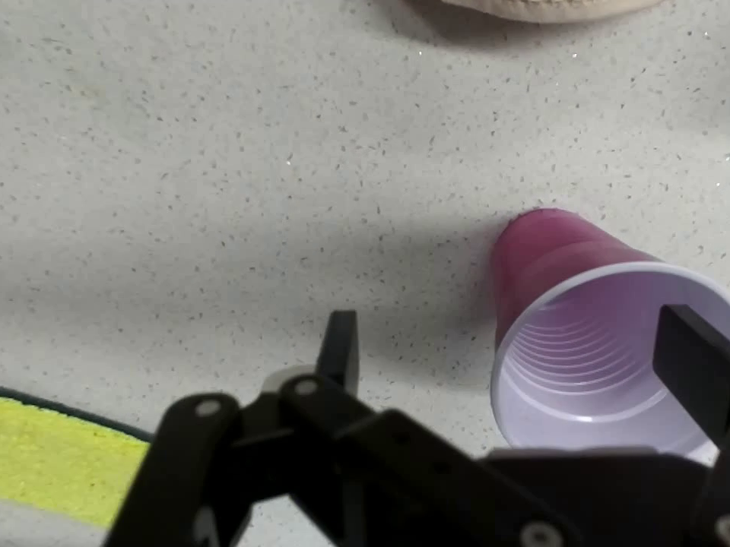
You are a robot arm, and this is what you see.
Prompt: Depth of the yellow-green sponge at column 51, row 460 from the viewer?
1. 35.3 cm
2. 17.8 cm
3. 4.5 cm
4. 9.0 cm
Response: 1

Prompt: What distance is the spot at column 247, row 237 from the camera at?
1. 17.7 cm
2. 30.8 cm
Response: 2

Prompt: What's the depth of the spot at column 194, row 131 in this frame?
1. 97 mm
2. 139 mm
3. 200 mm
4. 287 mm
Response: 4

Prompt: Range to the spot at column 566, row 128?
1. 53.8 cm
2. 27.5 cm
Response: 2

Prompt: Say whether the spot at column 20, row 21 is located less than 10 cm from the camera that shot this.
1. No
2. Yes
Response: 1

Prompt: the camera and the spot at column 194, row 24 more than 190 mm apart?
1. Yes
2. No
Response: 1

